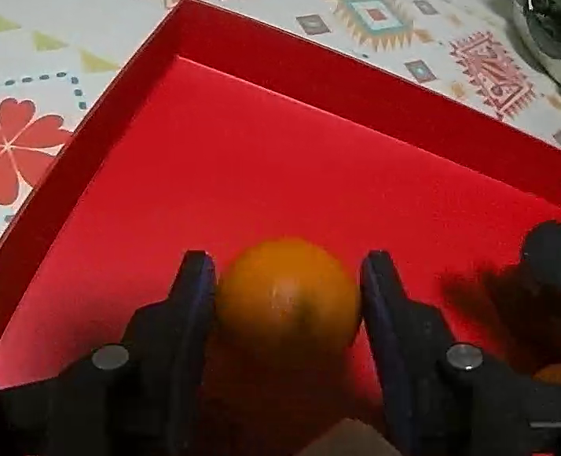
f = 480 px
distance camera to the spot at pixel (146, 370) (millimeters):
84
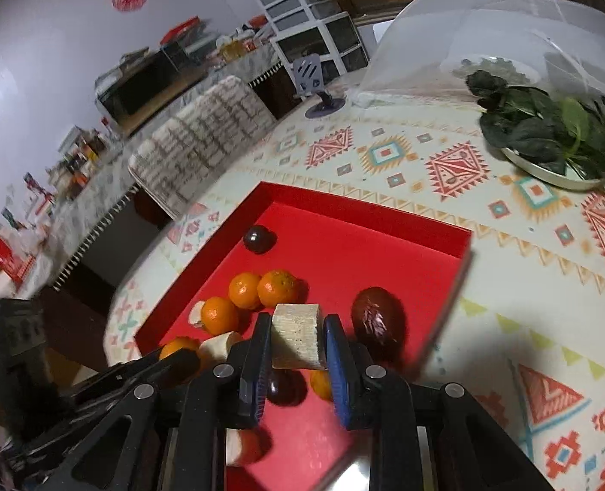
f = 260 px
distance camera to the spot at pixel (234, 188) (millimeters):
394
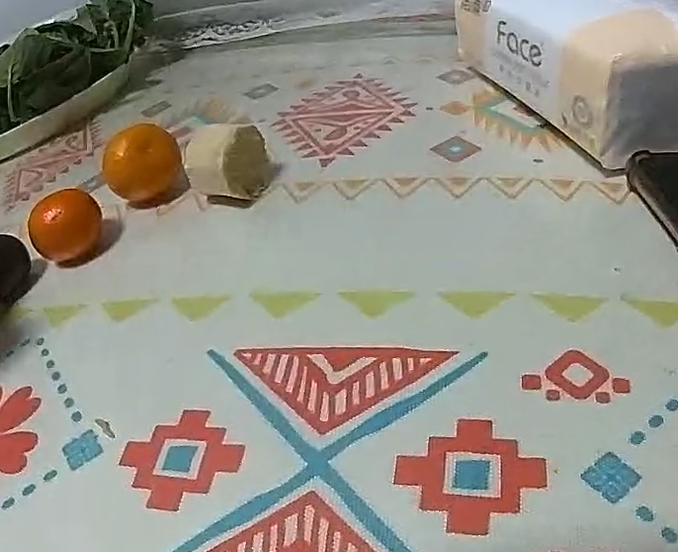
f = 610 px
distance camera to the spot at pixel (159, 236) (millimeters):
247
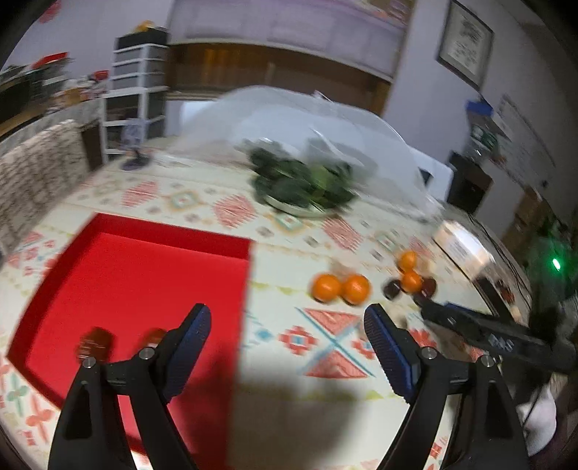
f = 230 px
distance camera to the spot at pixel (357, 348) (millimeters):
209
